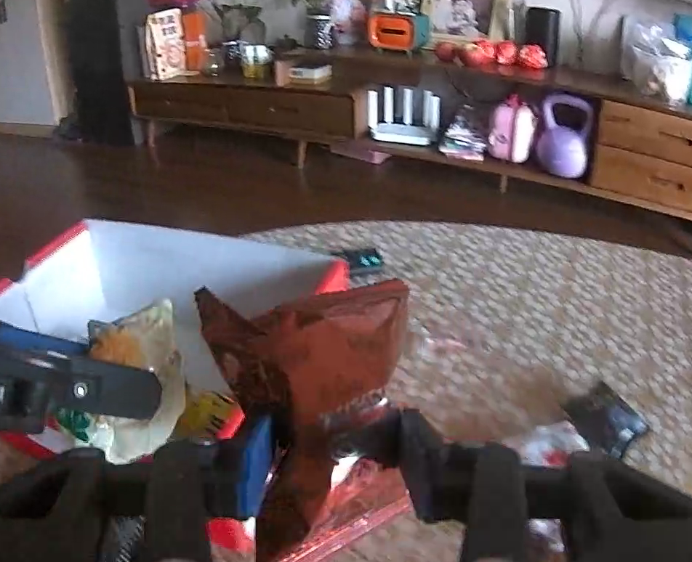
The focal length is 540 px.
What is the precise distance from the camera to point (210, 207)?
192.8 centimetres

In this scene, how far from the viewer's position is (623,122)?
1452 mm

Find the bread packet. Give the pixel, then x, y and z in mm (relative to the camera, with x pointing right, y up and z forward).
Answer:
(154,337), at (-77, -23, 206)

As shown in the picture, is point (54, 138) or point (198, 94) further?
point (54, 138)

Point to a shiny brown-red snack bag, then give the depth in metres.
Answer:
[322, 372], 0.132 metres

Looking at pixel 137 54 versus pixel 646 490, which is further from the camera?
pixel 137 54

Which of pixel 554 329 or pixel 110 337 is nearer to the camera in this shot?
pixel 110 337

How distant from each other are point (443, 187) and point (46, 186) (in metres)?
1.787

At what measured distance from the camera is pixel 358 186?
201.4 cm

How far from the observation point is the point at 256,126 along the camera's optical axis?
6.970 ft

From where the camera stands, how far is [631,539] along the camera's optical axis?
0.193ft

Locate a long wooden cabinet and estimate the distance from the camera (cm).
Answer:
(496, 125), 168.7 cm

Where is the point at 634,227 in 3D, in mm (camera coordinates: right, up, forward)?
(1013, 191, 1701)

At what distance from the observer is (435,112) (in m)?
1.897

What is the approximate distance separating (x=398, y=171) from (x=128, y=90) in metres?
1.349

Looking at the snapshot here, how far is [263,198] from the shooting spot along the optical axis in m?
1.970

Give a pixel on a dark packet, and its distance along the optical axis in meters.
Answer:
(605, 419), 0.373 meters

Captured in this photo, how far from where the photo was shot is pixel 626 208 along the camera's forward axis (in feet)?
5.977

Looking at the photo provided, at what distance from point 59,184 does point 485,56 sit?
6.244 ft

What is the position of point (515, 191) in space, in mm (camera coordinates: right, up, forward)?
(636, 338, 1945)

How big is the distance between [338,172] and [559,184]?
86.7 centimetres
